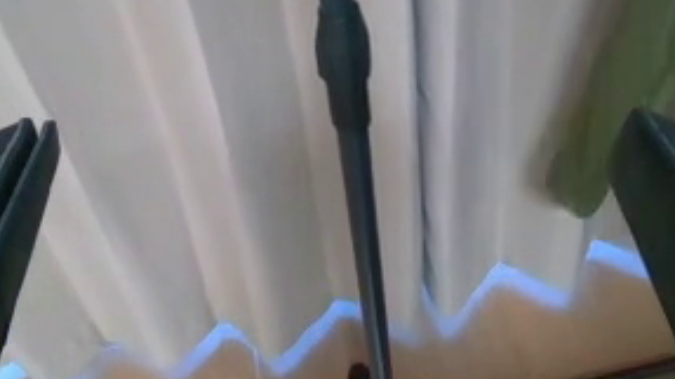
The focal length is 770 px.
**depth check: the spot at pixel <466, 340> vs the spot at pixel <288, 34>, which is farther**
spot at pixel <466, 340>

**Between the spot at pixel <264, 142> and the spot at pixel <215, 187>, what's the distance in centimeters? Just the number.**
8.7

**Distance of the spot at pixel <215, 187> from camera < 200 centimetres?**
Yes

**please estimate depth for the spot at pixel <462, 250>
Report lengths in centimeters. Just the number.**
113.2

